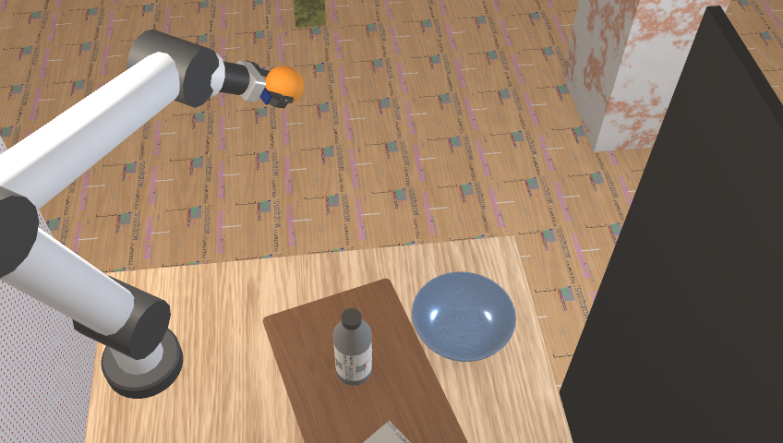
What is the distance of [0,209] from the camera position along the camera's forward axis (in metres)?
0.804

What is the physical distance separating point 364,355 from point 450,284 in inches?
8.94

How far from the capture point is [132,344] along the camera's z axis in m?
1.136

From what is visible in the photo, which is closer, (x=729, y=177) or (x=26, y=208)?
(x=26, y=208)

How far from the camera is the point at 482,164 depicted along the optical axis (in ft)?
8.376

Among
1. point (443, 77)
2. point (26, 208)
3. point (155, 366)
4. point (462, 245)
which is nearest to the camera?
point (26, 208)

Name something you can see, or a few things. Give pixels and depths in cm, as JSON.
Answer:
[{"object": "bowl", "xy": [463, 317], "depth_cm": 135.8}]

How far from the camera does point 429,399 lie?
1265 millimetres

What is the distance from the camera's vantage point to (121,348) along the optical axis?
1.143 metres

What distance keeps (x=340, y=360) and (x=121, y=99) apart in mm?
501

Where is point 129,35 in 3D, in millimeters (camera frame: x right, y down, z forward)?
(-970, -690, 2943)

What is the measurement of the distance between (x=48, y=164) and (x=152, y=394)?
1.589ft

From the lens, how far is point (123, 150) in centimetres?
257.3

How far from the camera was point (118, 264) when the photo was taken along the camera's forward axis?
90.17 inches

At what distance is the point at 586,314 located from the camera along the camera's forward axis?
2.202 metres

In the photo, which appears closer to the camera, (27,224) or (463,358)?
(27,224)

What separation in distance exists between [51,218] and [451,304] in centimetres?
153.3

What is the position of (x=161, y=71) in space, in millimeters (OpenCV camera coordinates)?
(-333, -217, 1147)
